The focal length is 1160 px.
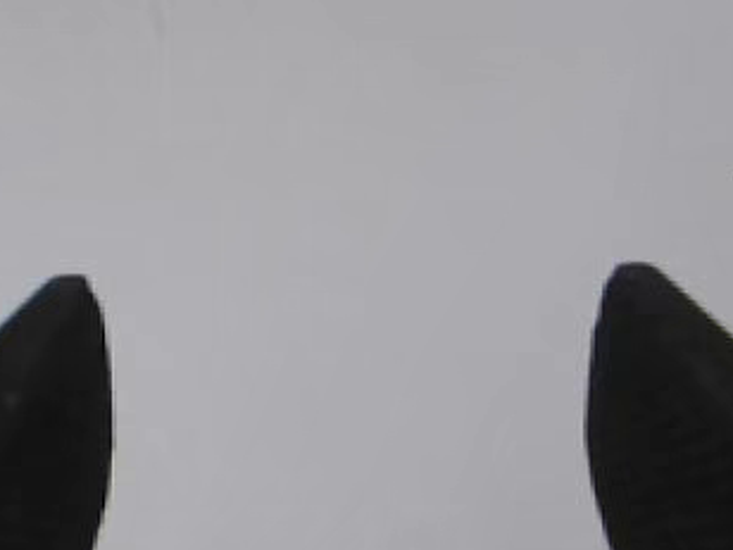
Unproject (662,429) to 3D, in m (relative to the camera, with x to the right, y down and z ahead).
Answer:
(0.025, 0.013, 0.102)

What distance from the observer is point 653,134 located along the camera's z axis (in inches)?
16.09

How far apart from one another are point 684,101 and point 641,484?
33.0 centimetres

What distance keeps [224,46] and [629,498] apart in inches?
13.32

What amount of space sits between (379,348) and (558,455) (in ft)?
0.202

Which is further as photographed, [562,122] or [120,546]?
[562,122]

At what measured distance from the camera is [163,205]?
1.280 ft

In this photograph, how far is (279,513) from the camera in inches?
13.42

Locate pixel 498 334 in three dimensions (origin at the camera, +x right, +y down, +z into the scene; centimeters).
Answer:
(4.1, 1.8, 36.9)

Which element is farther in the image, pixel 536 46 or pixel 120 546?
pixel 536 46

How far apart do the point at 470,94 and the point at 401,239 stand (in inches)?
2.63

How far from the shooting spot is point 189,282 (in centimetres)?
37.6

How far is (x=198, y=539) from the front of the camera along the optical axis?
0.338 m

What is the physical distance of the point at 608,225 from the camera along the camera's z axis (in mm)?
389

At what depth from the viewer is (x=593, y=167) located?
0.401 m

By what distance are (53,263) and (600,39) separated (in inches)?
8.37

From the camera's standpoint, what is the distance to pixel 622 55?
0.426 meters

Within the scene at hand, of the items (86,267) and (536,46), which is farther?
(536,46)

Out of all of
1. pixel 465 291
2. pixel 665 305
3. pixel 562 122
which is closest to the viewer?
pixel 665 305

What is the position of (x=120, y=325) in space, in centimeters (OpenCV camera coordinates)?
(-7.6, 1.5, 36.8)

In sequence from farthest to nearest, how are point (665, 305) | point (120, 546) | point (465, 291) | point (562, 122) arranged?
point (562, 122) → point (465, 291) → point (120, 546) → point (665, 305)

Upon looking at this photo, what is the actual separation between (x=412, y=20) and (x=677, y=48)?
9.9 cm

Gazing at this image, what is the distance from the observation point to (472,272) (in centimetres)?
38.0
